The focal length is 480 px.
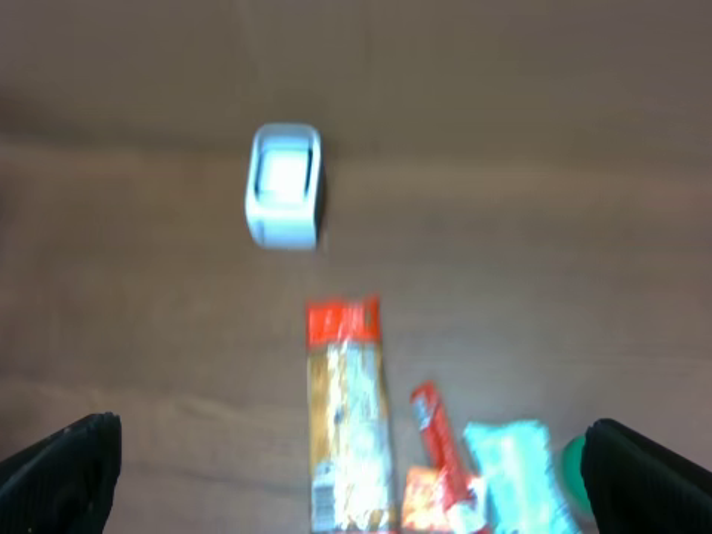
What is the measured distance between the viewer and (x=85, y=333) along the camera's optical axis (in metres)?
0.625

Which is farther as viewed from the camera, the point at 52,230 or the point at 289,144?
the point at 52,230

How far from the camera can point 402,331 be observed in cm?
57.3

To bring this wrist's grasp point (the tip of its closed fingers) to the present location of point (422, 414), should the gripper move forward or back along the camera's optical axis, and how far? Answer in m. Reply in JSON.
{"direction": "forward", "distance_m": 0.411}

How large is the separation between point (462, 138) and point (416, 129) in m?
0.064

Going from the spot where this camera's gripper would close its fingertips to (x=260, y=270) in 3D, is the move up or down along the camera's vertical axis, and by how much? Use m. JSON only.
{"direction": "up", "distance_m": 0.030}

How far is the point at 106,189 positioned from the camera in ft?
2.476

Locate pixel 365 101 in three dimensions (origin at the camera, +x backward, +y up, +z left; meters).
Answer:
(-0.629, 0.217, -0.013)

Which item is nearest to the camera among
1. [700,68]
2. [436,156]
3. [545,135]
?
[700,68]

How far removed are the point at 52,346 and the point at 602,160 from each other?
0.772 meters

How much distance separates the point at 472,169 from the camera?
684 millimetres

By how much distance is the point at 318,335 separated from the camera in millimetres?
550

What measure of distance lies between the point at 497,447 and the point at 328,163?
454mm

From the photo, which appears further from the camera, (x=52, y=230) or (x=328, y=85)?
(x=52, y=230)

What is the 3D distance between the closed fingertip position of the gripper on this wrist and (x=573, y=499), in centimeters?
43.9

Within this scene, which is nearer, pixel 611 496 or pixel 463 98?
pixel 611 496

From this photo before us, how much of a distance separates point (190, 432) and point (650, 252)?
0.586 m

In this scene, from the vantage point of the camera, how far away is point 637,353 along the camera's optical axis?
0.526m

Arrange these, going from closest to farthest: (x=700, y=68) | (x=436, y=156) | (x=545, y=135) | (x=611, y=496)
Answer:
1. (x=611, y=496)
2. (x=700, y=68)
3. (x=545, y=135)
4. (x=436, y=156)

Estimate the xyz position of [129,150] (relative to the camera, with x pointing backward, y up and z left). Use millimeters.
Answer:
(-792, 193, 374)

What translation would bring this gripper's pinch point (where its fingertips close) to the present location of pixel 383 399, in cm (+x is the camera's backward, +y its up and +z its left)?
(-42.0, -10.7, -3.0)

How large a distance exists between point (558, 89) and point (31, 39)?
26.70 inches

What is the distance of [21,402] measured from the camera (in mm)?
585

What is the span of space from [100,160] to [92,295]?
0.261 m

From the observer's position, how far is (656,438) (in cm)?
48.2

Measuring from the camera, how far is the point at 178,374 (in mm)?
580

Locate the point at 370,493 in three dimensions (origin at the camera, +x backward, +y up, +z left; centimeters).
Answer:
(-45.7, -21.5, -1.4)
